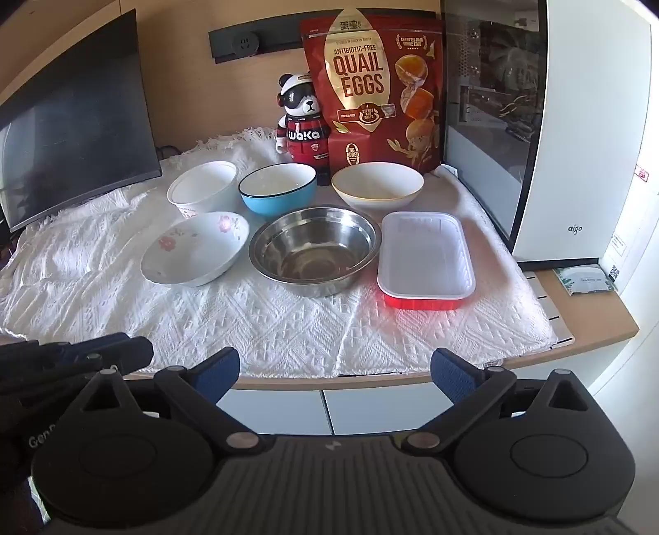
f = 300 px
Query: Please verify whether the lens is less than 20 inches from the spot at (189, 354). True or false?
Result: True
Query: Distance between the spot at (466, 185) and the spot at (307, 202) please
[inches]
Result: 12 inches
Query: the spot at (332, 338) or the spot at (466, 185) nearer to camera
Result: The spot at (332, 338)
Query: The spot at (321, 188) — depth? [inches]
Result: 25 inches
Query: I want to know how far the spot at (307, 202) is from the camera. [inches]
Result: 20 inches
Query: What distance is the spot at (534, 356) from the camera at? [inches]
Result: 11 inches
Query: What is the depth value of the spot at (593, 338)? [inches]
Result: 12 inches
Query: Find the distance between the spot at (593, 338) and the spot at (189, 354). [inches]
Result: 21 inches
